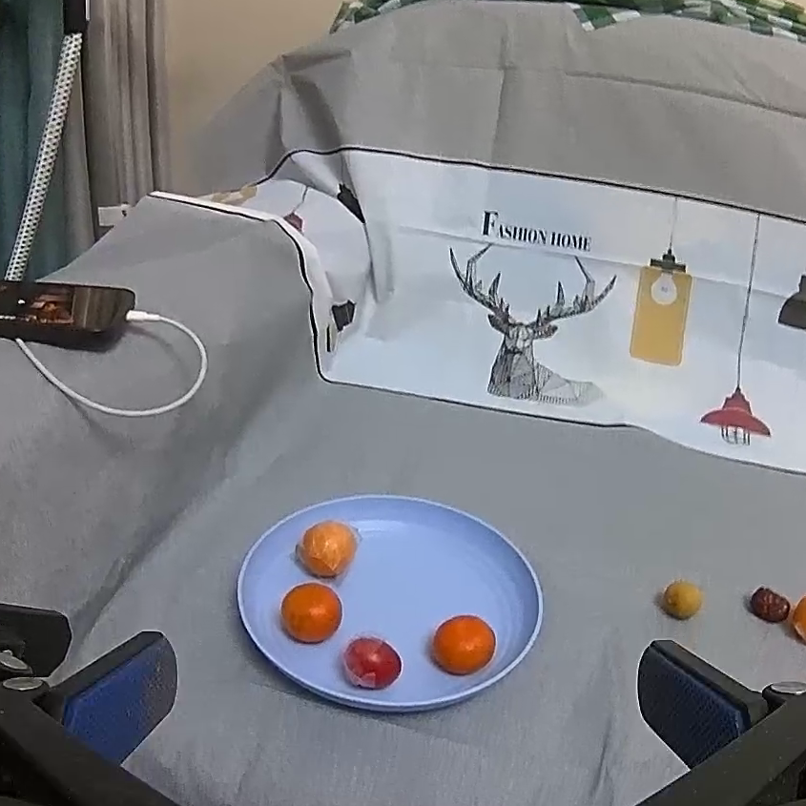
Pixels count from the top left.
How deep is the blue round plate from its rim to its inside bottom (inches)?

0.7

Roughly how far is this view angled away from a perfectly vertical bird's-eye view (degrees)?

62

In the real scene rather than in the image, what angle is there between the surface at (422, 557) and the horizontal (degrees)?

4

